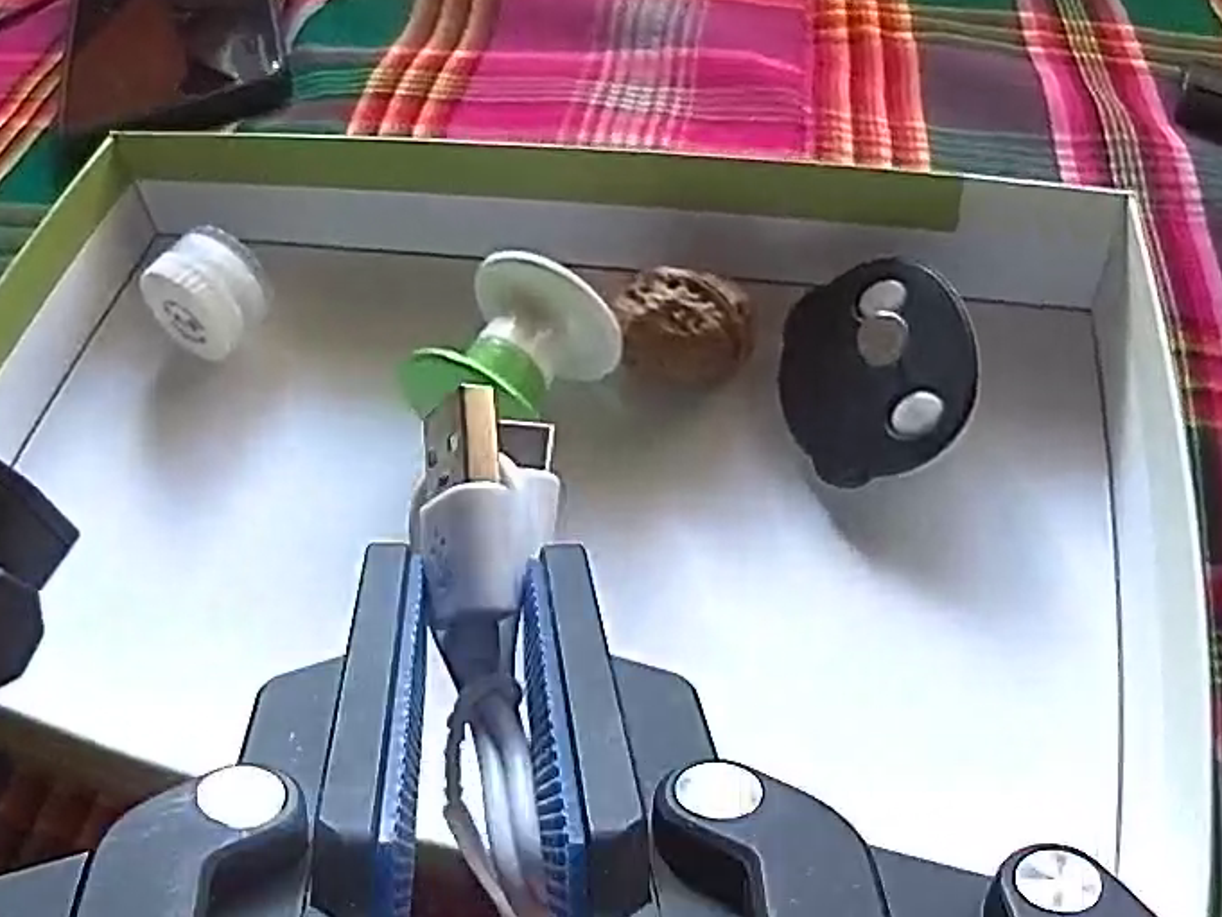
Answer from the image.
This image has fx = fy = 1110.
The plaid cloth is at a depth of thirty-two centimetres.
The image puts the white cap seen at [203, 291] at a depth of twenty-four centimetres.
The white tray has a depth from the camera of seventeen centimetres.
